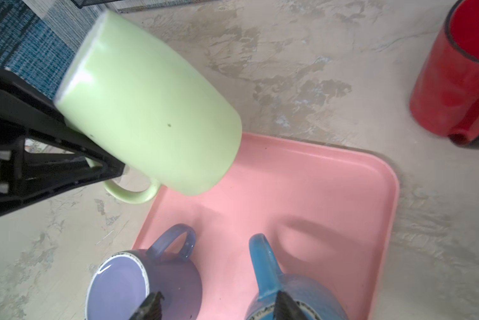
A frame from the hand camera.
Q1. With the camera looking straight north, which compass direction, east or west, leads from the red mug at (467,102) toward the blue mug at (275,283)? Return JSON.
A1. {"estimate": "west"}

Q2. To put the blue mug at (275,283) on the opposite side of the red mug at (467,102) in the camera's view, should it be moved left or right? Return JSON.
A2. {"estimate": "right"}

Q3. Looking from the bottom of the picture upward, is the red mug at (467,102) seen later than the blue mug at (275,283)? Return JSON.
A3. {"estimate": "yes"}

